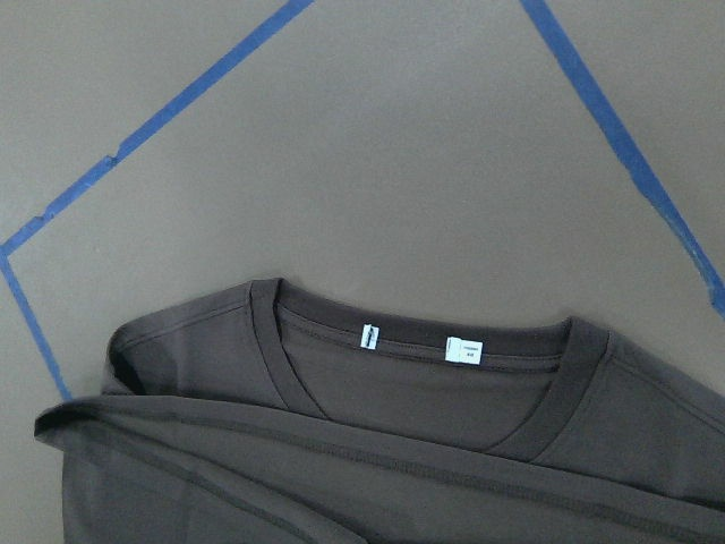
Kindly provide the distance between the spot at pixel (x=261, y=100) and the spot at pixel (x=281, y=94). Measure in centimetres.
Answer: 1.4 centimetres
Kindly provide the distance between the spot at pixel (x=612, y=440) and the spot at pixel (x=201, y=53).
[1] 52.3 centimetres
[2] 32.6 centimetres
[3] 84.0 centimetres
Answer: 2
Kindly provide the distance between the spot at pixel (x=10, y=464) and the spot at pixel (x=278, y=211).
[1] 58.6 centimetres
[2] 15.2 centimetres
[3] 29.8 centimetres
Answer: 3
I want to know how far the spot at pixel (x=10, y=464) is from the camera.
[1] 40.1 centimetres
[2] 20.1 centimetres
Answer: 1
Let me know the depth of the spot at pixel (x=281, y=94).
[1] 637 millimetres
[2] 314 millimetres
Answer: 2
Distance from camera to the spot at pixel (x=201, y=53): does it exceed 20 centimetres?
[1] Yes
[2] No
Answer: 1
